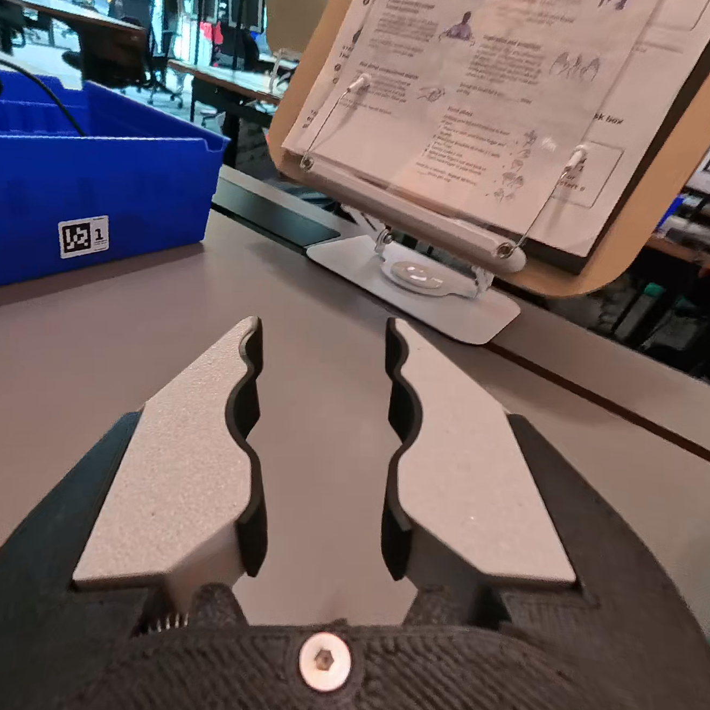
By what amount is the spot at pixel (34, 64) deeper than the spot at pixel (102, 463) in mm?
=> 3600 mm.
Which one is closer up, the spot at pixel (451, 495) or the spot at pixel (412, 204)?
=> The spot at pixel (451, 495).
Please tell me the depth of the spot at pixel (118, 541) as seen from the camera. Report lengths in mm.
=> 64 mm.
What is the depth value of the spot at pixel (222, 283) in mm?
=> 389 mm.
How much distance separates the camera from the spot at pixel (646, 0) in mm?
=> 328 mm.
